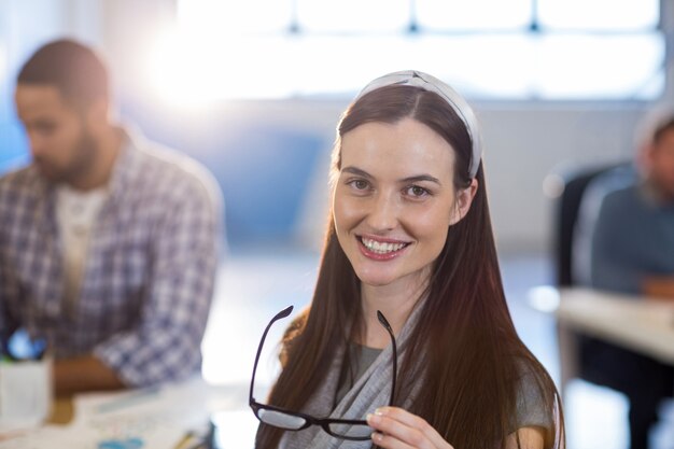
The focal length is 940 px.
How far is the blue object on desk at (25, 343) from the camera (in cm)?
229.9
